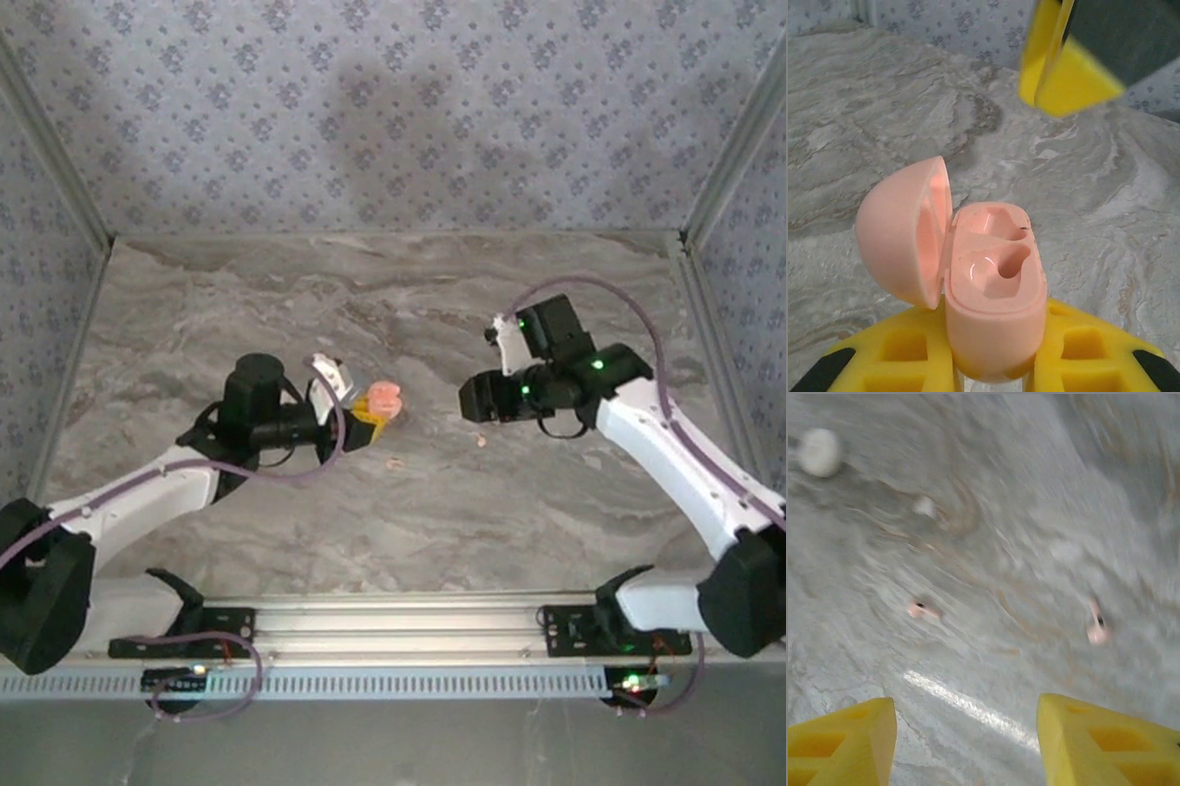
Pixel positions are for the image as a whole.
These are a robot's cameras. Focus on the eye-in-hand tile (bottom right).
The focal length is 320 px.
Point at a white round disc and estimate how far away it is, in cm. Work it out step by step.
Pixel: (820, 451)
Endpoints: (820, 428), (820, 477)
Span in pixels = 477 - 428 = 49 px
True span ≈ 5.0 cm
Depth = focal length · true span / span in pixels = 320 · 5.0 / 49 = 32.7 cm
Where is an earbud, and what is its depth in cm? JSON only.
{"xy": [921, 609], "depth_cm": 28.7}
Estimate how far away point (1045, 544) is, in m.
0.250
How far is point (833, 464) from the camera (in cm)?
33.1
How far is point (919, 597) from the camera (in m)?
0.296
